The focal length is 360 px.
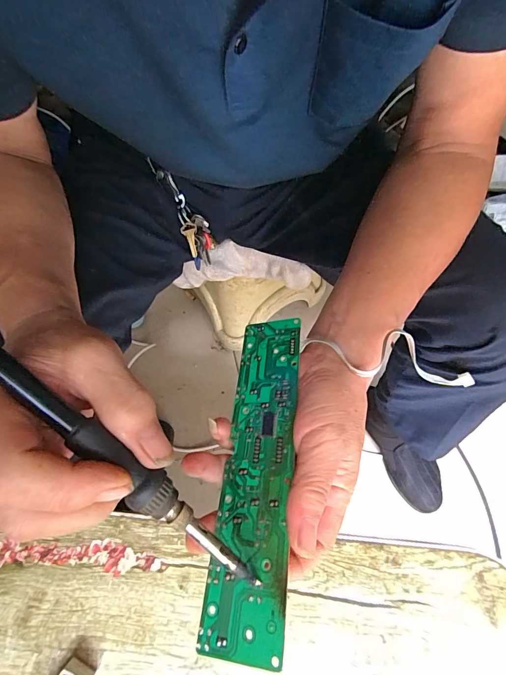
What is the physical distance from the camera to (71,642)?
0.248 metres

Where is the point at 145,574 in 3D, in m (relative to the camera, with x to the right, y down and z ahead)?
(-0.079, 0.174, 0.263)

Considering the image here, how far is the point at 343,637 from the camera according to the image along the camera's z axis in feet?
0.825

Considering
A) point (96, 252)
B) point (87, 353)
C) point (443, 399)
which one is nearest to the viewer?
point (87, 353)

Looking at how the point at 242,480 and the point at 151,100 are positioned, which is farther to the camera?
the point at 151,100

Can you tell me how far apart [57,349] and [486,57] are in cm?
33.7

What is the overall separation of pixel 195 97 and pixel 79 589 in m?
0.377

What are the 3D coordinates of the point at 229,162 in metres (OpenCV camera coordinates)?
(-0.023, -0.170, 0.348)

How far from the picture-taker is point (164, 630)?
0.250 m

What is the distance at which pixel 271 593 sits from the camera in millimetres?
188

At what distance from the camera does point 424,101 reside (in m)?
0.298

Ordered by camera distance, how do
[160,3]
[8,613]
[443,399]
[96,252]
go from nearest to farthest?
[160,3] < [8,613] < [96,252] < [443,399]

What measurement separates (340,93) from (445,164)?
108mm

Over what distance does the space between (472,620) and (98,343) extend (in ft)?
1.039

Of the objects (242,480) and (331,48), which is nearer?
(242,480)

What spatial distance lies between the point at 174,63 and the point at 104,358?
221 millimetres

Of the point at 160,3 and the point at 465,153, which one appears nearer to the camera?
the point at 160,3

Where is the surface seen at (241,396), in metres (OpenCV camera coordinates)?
(-0.008, 0.043, 0.262)

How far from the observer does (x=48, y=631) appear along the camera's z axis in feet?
0.819

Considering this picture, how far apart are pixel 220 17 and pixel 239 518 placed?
0.316 meters

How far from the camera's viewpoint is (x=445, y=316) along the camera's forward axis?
339 millimetres

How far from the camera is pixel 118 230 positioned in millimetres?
387

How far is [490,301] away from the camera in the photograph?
31.0cm
